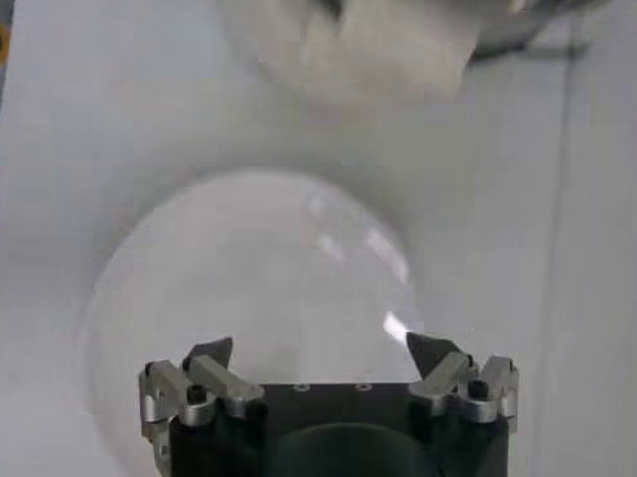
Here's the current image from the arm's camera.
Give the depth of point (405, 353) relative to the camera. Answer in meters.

It's roughly 0.439 meters from the lens.

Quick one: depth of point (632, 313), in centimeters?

That's 46.6 centimeters.

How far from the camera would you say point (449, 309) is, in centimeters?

Roughly 48.2 centimeters.

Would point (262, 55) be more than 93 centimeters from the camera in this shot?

No.

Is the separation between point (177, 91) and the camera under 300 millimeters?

No.

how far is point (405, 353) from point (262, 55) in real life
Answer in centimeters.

Somewhere around 31.9 centimeters.

